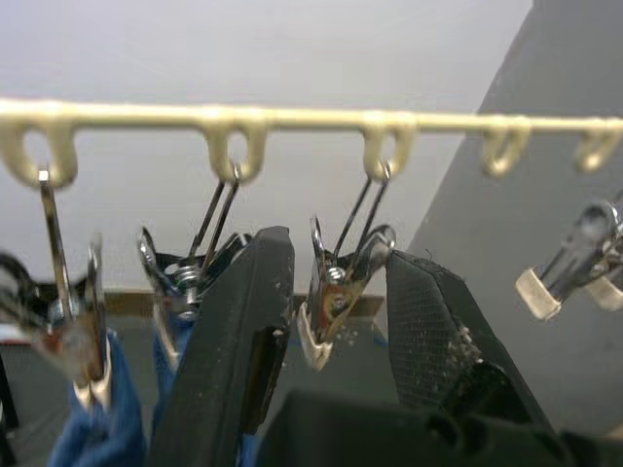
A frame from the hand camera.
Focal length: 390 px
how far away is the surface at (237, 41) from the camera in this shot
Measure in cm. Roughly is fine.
The depth is 65 centimeters.
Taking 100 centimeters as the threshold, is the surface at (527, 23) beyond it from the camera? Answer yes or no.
no
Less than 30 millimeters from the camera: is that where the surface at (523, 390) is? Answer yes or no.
no
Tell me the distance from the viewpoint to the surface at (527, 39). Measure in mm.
Depth: 742 millimeters.
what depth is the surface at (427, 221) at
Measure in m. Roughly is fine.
Depth: 0.97 meters.
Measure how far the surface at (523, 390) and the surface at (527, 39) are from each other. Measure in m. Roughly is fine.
Approximately 0.89 meters.
